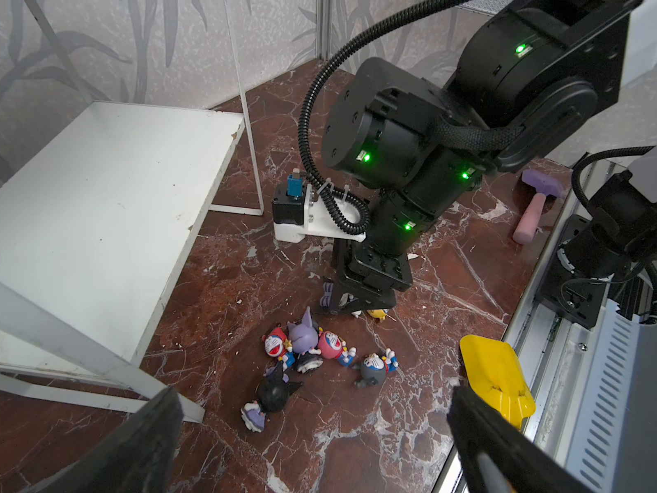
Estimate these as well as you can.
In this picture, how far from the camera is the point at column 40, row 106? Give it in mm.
441
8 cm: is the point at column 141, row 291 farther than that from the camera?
Yes
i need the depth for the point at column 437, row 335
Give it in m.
0.368
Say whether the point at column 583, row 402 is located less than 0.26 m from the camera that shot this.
No
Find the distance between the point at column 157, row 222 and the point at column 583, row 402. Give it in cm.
49.1
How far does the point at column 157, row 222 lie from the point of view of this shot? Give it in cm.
23.5
